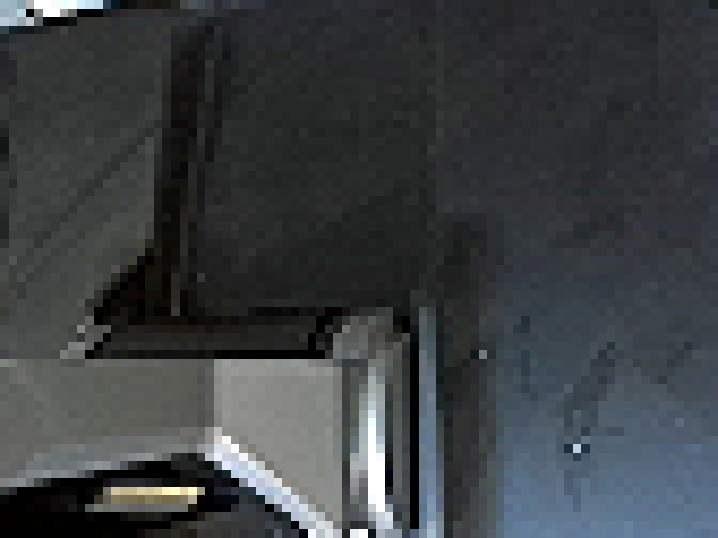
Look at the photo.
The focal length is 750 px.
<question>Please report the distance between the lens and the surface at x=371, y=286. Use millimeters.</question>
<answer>456mm.</answer>
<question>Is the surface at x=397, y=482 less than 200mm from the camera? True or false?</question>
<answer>False.</answer>
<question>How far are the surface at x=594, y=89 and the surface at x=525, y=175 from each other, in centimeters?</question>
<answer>6.0cm.</answer>
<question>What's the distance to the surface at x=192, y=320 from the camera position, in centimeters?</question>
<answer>39.8cm.</answer>
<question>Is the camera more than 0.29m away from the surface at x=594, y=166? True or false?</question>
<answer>True.</answer>
